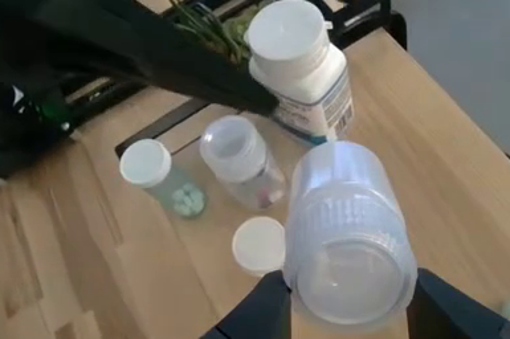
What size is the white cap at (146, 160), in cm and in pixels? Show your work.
Actual size ≈ 2.6 cm
Edges: (132, 183), (159, 142)
Size in pixels = √((159 - 132)² + (183 - 142)²) = 49 px
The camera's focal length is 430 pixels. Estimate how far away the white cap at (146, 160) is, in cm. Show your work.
Distance from the camera = focal length × actual size / size in pixels = 430 × 2.6 / 49 = 22.8 cm
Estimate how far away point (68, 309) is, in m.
0.433
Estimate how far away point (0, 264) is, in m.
0.465
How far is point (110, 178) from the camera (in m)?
0.481
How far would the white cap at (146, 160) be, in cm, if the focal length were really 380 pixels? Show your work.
Distance from the camera = focal length × actual size / size in pixels = 380 × 2.6 / 49 = 20.2 cm
